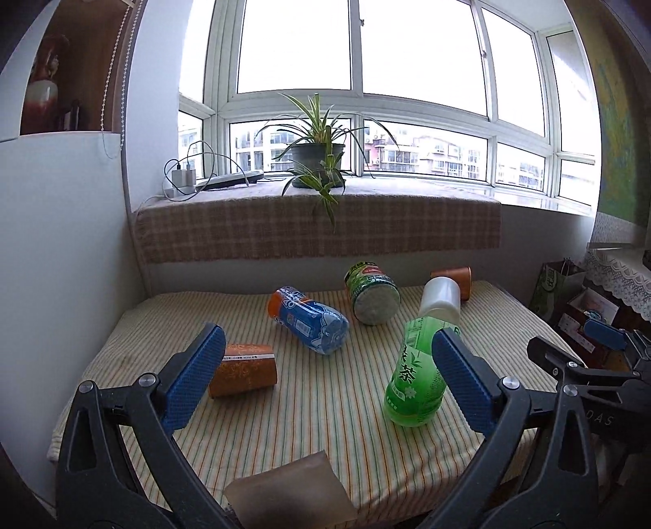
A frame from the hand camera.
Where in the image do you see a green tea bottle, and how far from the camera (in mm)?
column 418, row 373, 199 millimetres
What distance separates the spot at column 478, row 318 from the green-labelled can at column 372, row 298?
226 millimetres
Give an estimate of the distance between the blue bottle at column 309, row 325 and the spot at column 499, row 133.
1751 millimetres
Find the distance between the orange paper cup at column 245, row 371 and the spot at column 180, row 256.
393 millimetres
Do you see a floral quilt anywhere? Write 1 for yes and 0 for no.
0
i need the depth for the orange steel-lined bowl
no orange steel-lined bowl in view
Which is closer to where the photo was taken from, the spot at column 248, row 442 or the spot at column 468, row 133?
the spot at column 248, row 442
